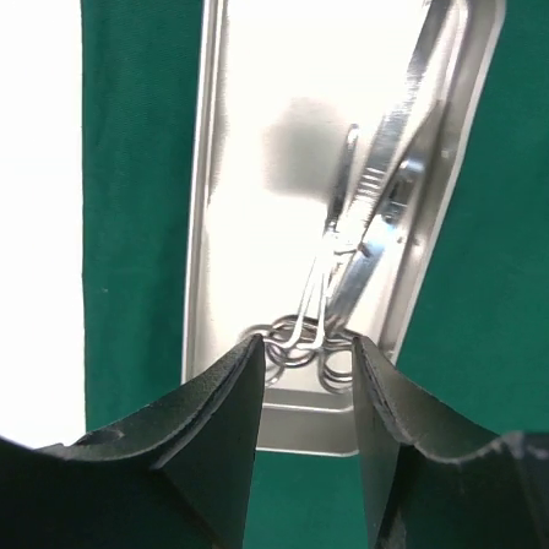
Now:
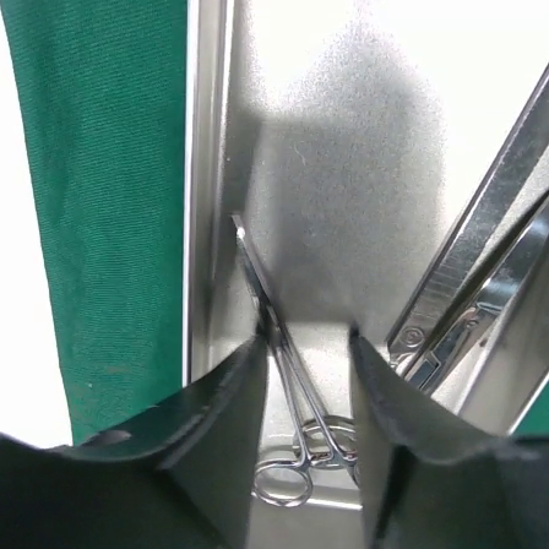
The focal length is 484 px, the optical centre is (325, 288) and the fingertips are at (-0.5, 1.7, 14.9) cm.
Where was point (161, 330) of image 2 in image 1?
[166, 233]
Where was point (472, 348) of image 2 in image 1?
[392, 246]
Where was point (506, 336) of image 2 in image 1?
[415, 230]
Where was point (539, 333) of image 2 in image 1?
[433, 215]
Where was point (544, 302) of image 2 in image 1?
[435, 187]
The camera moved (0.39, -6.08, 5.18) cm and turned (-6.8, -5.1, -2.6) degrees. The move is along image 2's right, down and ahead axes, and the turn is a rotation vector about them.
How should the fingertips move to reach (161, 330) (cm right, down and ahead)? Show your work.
Match in image 1: (166, 233)
Lens distortion: small
With the camera's turn undone = (166, 233) rotated by (6.8, 5.1, 2.6) degrees = (214, 170)
Parallax in y = 170 - 330 = -160 px
Pixels from centre = 170 - 288 = -118 px
Depth = (focal length × move down - pixels from centre × move ahead) / parallax = (484 × (-6.08) - (-118) × 5.18) / (-160) = (-2942.72 - (-611.24)) / (-160) = -2331.48 / (-160) = 14.6 cm
Right of the camera = (x - centre x) × depth / focal length = (161 - 325) × 14.6 / 484 = -4.9 cm
Down from the camera = (y - centre y) × depth / focal length = (330 - 288) × 14.6 / 484 = 1.3 cm
Offset = (right, down, depth) - fingertips = (-4.9, 1.3, 14.6) - (-0.5, 1.7, 14.9) = (-4.4, -0.4, -0.3) cm
Between the fingers? maybe
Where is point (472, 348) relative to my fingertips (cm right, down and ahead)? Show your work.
Match in image 1: (392, 246)
Lens distortion: small
With the camera's turn undone = (392, 246) rotated by (6.8, 5.1, 2.6) degrees = (441, 190)
Parallax in y = 190 - 348 = -158 px
Pixels from centre = 190 - 288 = -98 px
Depth = (focal length × move down - pixels from centre × move ahead) / parallax = (484 × (-6.08) - (-98) × 5.18) / (-158) = (-2942.72 - (-507.64)) / (-158) = -2435.08 / (-158) = 15.4 cm
Right of the camera = (x - centre x) × depth / focal length = (472 - 325) × 15.4 / 484 = 4.7 cm
Down from the camera = (y - centre y) × depth / focal length = (348 - 288) × 15.4 / 484 = 1.9 cm
Offset = (right, down, depth) - fingertips = (4.7, 1.9, 15.4) - (-0.5, 1.7, 14.9) = (5.2, 0.2, 0.5) cm
Between the fingers? no
